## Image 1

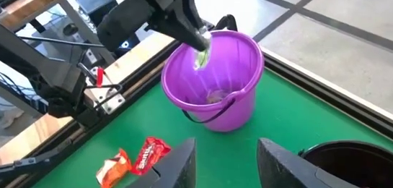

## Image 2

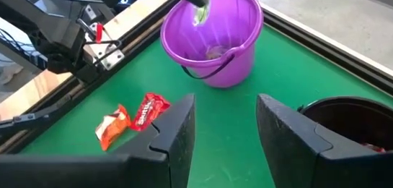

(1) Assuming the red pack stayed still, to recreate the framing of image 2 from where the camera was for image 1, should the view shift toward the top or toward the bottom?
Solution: Toward the bottom.
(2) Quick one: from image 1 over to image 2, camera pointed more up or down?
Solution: Down.
